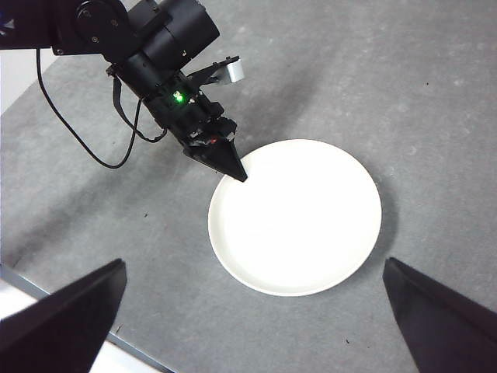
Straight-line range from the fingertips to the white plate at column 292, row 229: 32.1 cm.
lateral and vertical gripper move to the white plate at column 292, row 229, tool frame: Right by 4.7 cm, down by 13.9 cm.
